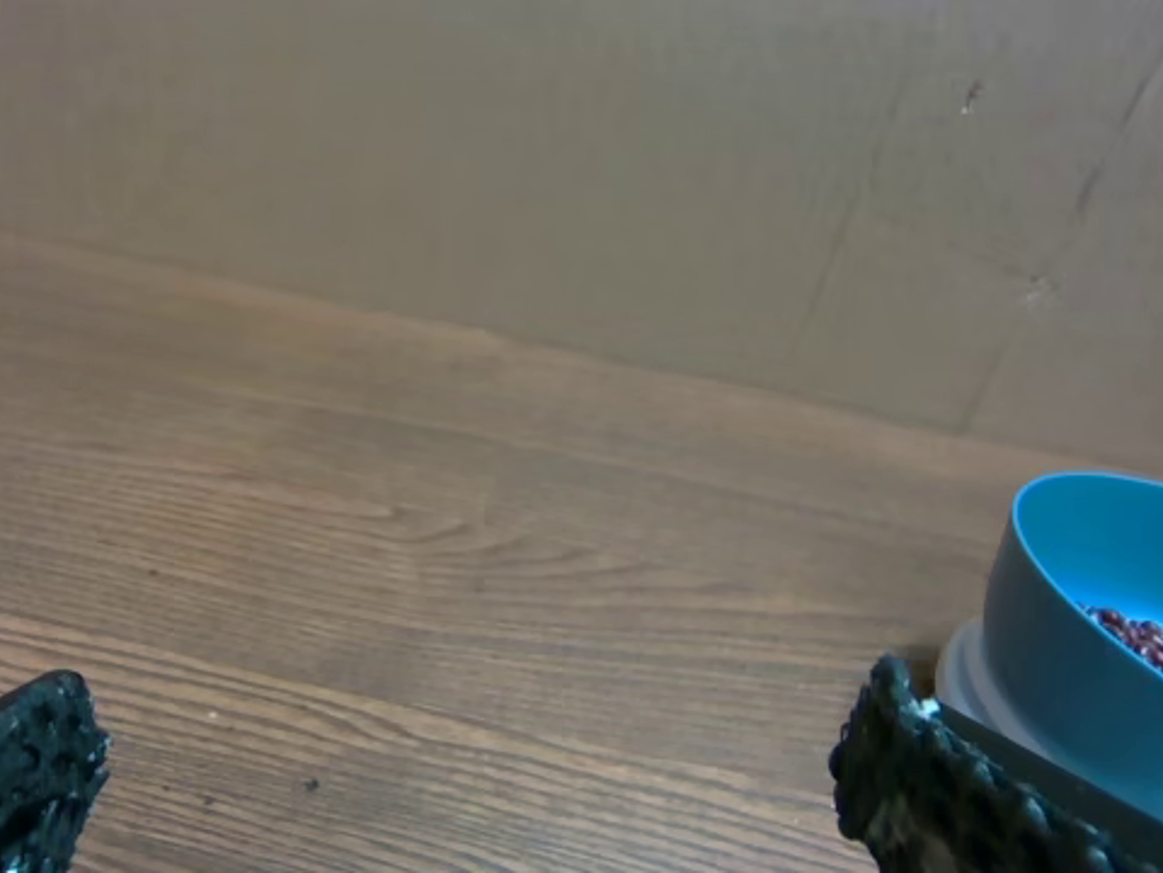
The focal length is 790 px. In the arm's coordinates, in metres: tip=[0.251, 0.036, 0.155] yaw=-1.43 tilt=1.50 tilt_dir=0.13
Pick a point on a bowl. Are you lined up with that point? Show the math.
Bowl: at (1139, 546)
Where the gripper would land, going straight down: below the picture
Gap right in the picture ≈ 0.308 m
Gap up in the picture ≈ 0.207 m
Picture right, in the arm's axes = (cos(yaw), sin(yaw)) = (cos(-1.43), sin(-1.43)) = (0.140, -0.990)
Picture up, in the arm's axes = (-sin(yaw), cos(yaw)) = (0.990, 0.140)
Move = gap right · picture right + gap up · picture up = 0.308 · (0.140, -0.990) + 0.207 · (0.990, 0.140) = (0.248, -0.276) m
New position = tip + move = (0.251, 0.036) + (0.248, -0.276) = (0.499, -0.240) m
Distance to move = √(0.248² + (-0.276)²) = 0.371 m
Lined up (within 0.02 m)? 0.371 ≥ 0.02, so no
